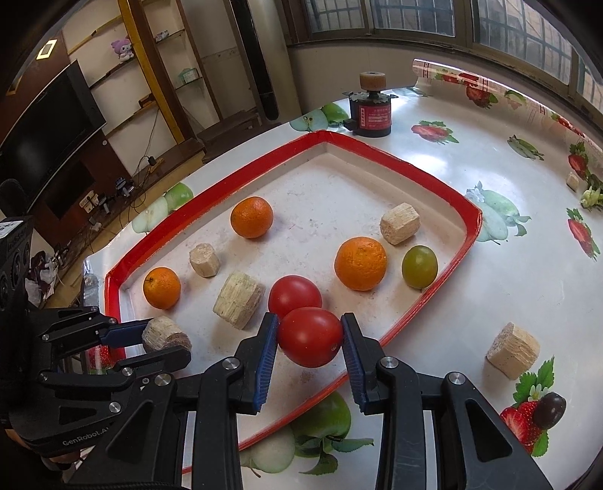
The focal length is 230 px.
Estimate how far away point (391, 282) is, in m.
0.15
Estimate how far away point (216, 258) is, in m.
0.18
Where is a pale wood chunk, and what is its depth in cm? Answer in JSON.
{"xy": [241, 293], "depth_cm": 14.3}
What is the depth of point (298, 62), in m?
1.40
